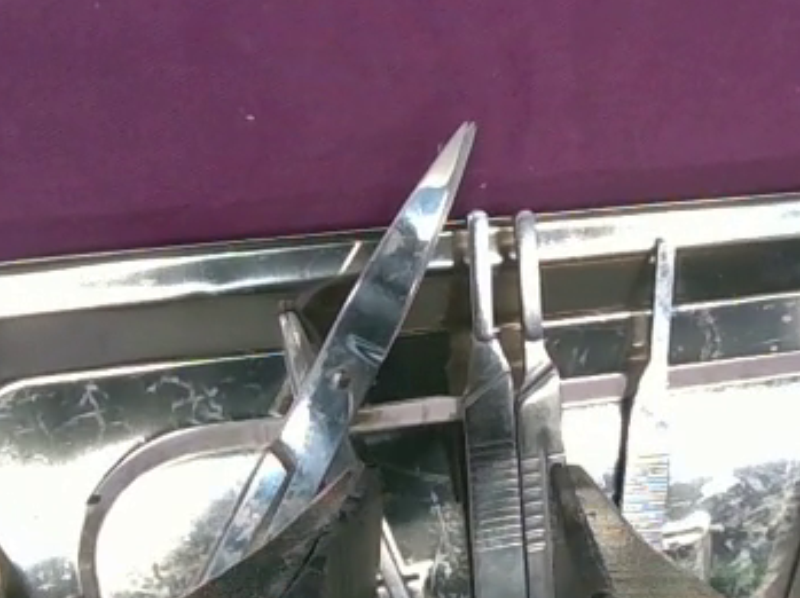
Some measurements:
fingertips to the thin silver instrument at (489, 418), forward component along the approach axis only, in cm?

2.0 cm

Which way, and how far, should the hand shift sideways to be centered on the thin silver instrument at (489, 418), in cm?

0.3 cm right

